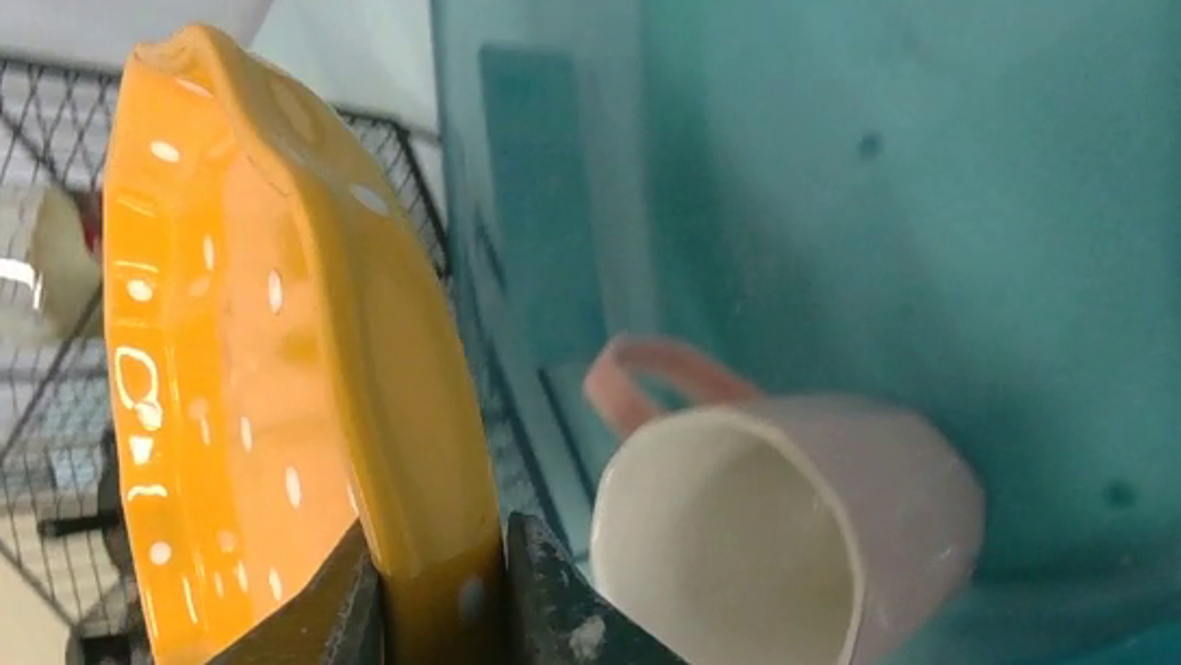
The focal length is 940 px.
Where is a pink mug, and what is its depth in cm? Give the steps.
Location: (789, 507)
Edges: (600, 487), (951, 593)
Apparent size = sqrt((951 - 600)**2 + (593 - 487)**2) = 367 px
Real size ~ 9.7 cm
Depth = focal length * real size / apparent size = 940 * 9.7 / 367 = 24.8 cm
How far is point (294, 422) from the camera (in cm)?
18.4
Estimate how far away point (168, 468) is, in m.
0.227
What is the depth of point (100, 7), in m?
0.555
